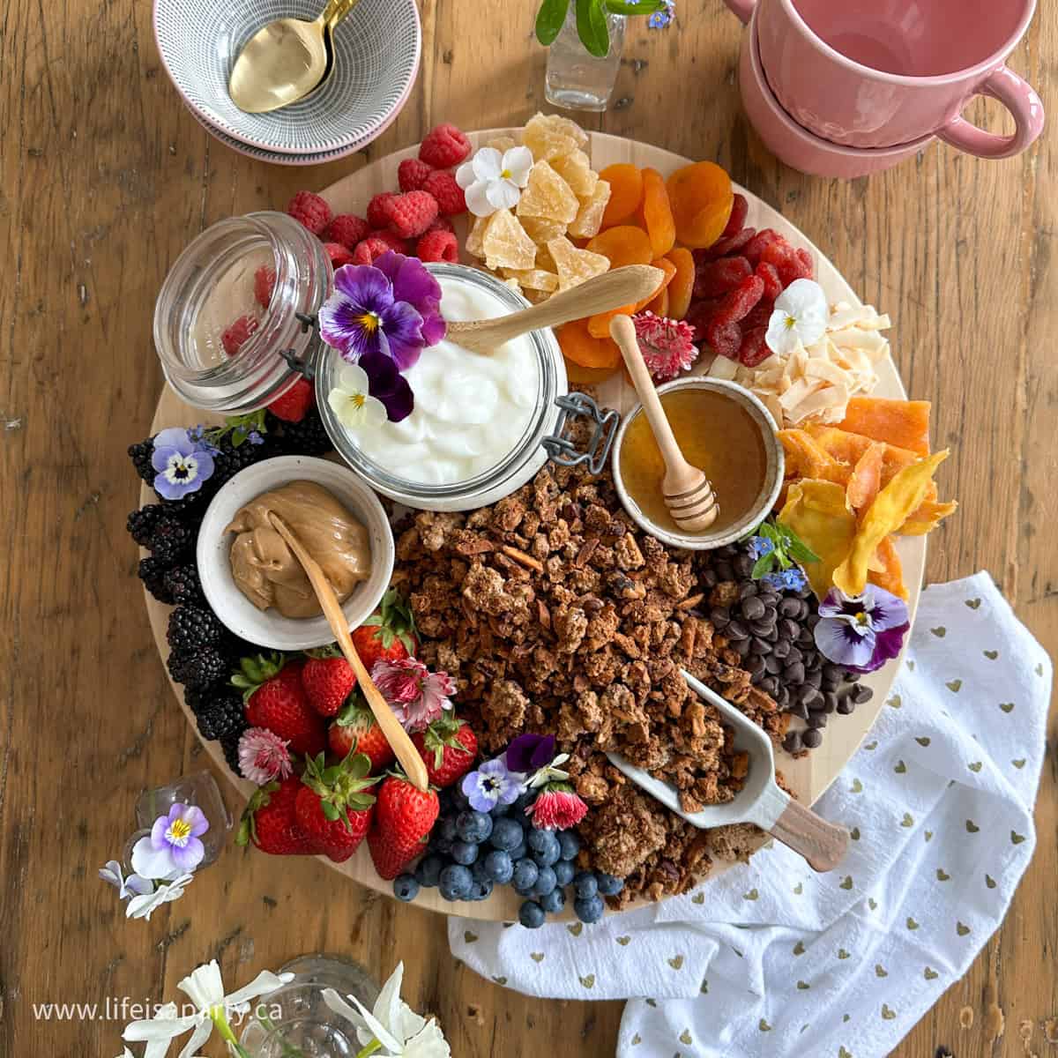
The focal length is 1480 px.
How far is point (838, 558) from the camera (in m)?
0.780
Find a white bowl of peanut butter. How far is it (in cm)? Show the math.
Location: (271, 566)
Endpoints: (210, 604), (376, 496)
Size in the image = sqrt((376 - 210)^2 + (604 - 496)^2) = 198 px
Physical size: about 10.2 cm
Distance from the camera = focal length * physical size / size in the image = 1480 * 10.2 / 198 = 76.2 cm
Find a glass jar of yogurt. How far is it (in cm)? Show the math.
Location: (460, 409)
Endpoints: (384, 494), (545, 329)
Size in the image = sqrt((545 - 384)^2 + (494 - 329)^2) = 231 px
Physical size: about 11.4 cm
Distance from the camera = focal length * physical size / size in the image = 1480 * 11.4 / 231 = 73.0 cm
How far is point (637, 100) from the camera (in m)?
0.865
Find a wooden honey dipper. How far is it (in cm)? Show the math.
Location: (677, 472)
Endpoints: (615, 317), (703, 531)
Size in the image = sqrt((703 - 615)^2 + (531 - 317)^2) = 231 px
Physical size: about 11.7 cm
Distance from the camera = focal length * physical size / size in the image = 1480 * 11.7 / 231 = 75.0 cm
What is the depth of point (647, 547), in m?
0.780
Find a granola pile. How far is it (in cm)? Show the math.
Location: (591, 661)
Endpoints: (480, 509), (730, 855)
Size in the image = sqrt((730 - 480)^2 + (855 - 509)^2) = 427 px
Physical size: about 22.3 cm
Distance from the camera = focal length * physical size / size in the image = 1480 * 22.3 / 427 = 77.3 cm
